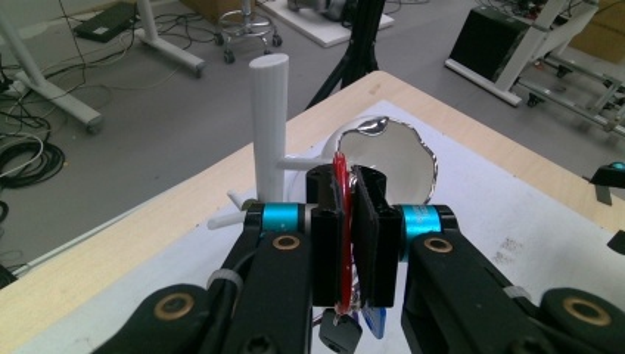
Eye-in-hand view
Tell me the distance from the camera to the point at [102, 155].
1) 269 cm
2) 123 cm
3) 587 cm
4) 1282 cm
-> 2
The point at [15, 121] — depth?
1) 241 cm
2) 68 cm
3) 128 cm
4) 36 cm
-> 3
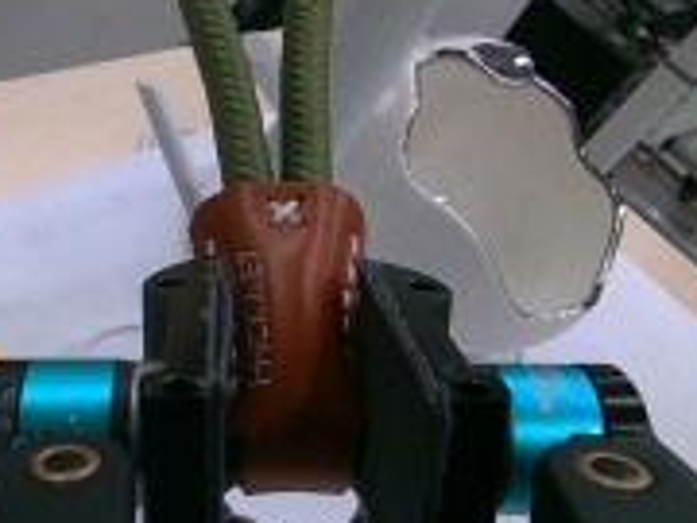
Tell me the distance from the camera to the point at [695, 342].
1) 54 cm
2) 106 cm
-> 1
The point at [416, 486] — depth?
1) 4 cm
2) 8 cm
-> 2
